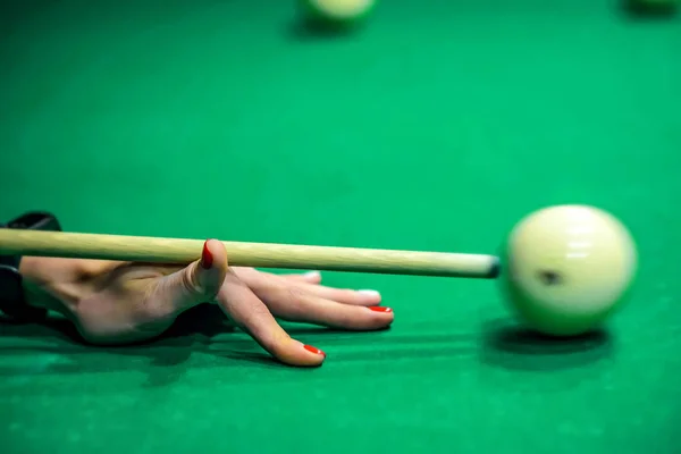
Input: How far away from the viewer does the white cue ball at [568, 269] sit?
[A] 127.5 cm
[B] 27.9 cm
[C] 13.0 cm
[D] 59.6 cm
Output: [D] 59.6 cm
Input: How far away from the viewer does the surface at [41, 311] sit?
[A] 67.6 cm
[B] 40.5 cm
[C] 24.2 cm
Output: [A] 67.6 cm
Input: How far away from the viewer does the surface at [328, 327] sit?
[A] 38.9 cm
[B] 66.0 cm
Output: [B] 66.0 cm
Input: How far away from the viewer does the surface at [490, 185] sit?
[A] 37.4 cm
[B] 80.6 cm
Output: [B] 80.6 cm
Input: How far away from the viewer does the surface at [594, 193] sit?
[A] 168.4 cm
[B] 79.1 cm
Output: [B] 79.1 cm
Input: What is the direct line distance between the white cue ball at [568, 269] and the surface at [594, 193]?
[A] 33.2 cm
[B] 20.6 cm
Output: [B] 20.6 cm
